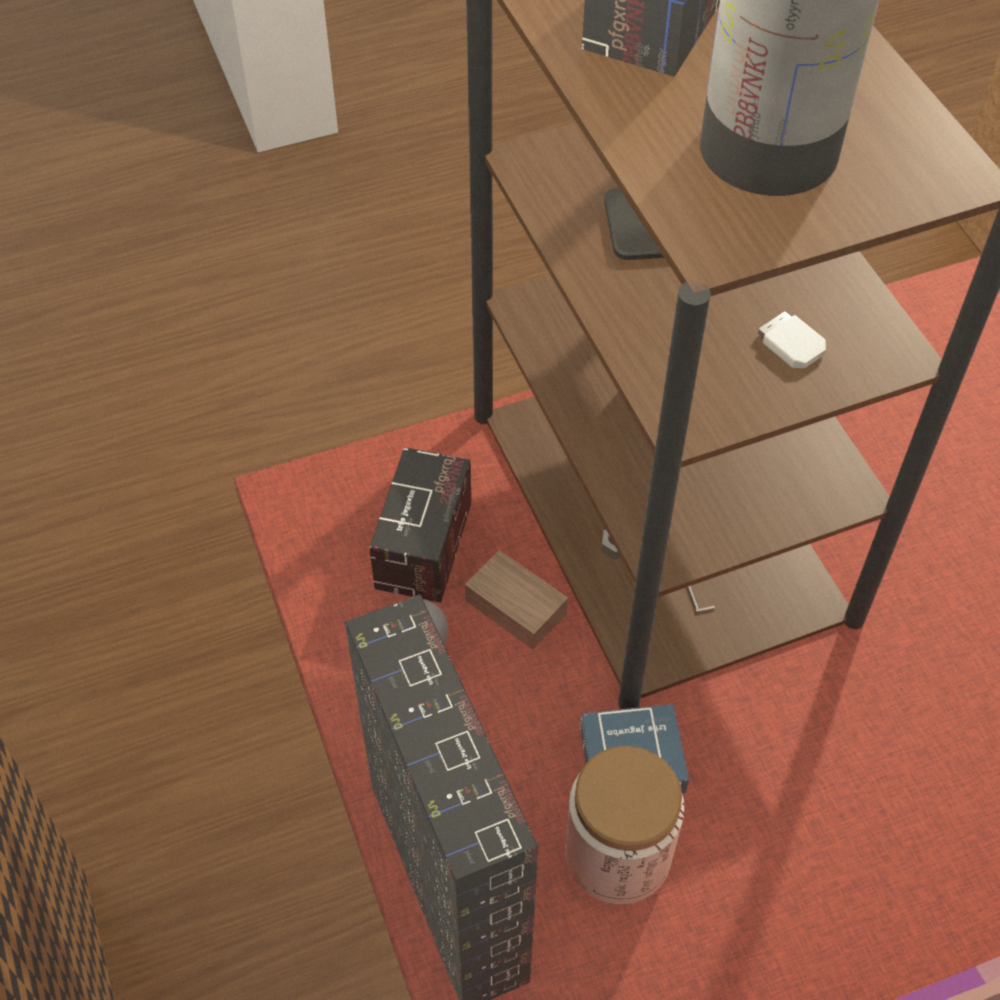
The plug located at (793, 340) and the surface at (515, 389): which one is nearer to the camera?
plug located at (793, 340)
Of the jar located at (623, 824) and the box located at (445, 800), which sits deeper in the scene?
jar
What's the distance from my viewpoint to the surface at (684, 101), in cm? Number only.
94.6
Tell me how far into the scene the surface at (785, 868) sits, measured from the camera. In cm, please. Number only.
118.0
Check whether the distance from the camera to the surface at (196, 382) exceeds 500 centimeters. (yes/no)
no
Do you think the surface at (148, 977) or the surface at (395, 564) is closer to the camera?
surface at (395, 564)
